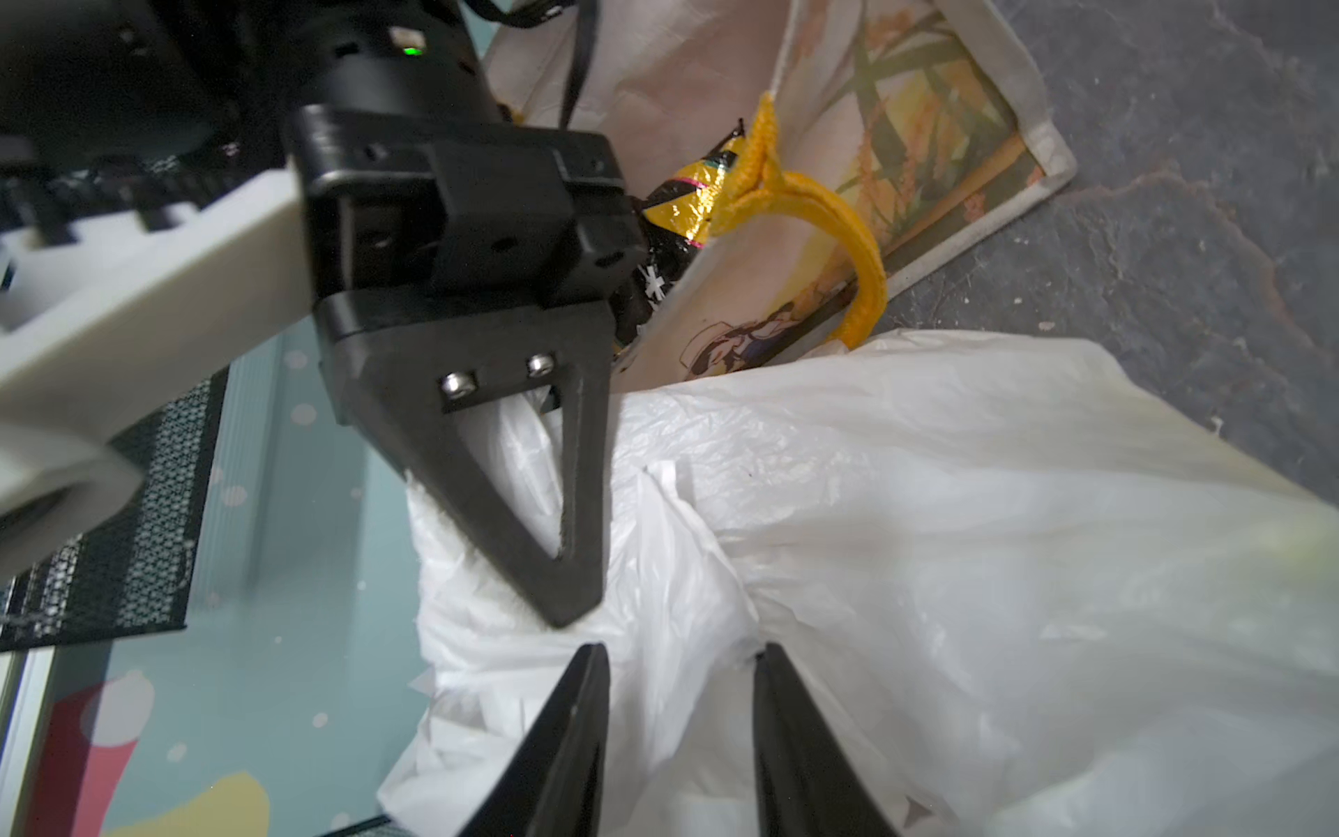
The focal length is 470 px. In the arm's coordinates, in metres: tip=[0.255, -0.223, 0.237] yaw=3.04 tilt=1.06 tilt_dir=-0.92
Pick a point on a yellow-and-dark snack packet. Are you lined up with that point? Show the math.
Yellow-and-dark snack packet: pixel (681, 210)
Going straight down, the gripper lands at: (1023, 579)
Error right in the picture ≈ -0.101 m
Error up in the picture ≈ 0.191 m
Picture right, in the arm's axes = (cos(yaw), sin(yaw)) = (cos(3.04), sin(3.04)) = (-0.995, 0.101)
Picture up, in the arm's axes = (-sin(yaw), cos(yaw)) = (-0.101, -0.995)
Move = error right × picture right + error up × picture up = -0.101 × (-0.995, 0.101) + 0.191 × (-0.101, -0.995) = (0.081, -0.200) m
Goal = tip + move = (0.255, -0.223) + (0.081, -0.200) = (0.336, -0.423) m
Distance to move = √(0.081² + (-0.200)²) = 0.216 m
Lined up (within 0.02 m)? 0.216 ≥ 0.02, so no
